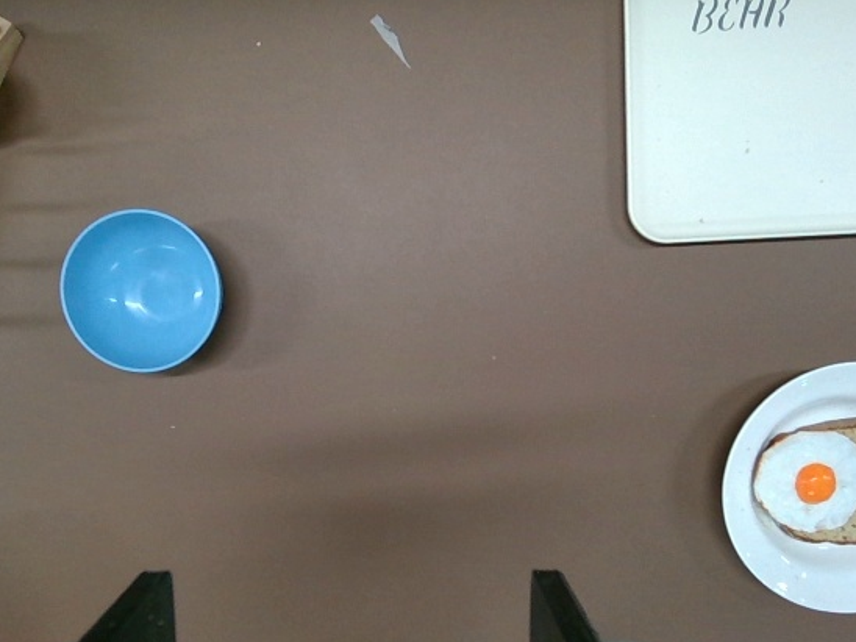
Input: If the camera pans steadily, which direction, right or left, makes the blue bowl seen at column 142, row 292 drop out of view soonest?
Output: right
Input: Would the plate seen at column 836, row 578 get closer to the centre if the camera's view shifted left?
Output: no
